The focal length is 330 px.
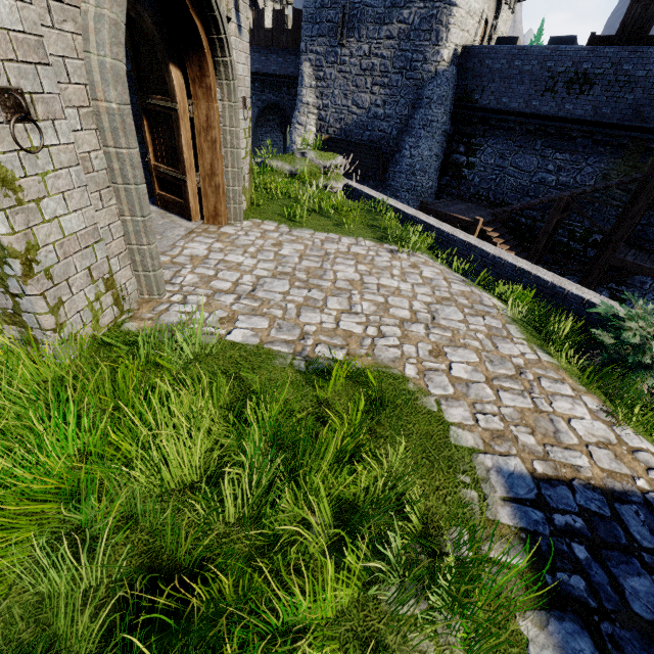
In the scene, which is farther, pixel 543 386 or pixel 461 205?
pixel 461 205

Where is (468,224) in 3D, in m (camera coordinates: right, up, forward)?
(6.65, 4.82, 15.36)

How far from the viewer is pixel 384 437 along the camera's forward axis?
3115mm

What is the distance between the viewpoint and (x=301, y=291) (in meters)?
5.16

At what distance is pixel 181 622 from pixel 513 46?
22905 mm

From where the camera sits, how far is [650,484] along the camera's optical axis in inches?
118

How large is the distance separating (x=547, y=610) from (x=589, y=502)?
42.0 inches

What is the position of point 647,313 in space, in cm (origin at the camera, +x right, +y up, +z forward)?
(447, 19, 456)

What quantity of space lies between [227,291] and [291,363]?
182 centimetres

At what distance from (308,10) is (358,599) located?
89.4 ft

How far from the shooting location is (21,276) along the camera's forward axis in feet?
9.14

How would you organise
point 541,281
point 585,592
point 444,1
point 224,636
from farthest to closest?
point 444,1
point 541,281
point 585,592
point 224,636

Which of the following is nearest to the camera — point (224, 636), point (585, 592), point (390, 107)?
point (224, 636)

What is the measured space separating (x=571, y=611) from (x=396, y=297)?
3989mm

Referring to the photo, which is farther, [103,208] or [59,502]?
[103,208]

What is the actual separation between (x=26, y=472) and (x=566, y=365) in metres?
5.61

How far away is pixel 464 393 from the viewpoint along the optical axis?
368 centimetres

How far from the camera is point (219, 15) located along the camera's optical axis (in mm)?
4977

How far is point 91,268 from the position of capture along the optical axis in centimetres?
347

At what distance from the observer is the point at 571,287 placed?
21.8 ft

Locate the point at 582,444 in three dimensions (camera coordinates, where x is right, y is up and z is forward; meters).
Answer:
(2.57, -1.17, 3.28)

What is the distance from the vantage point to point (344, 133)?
21453mm

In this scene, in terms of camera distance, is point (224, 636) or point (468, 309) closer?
point (224, 636)
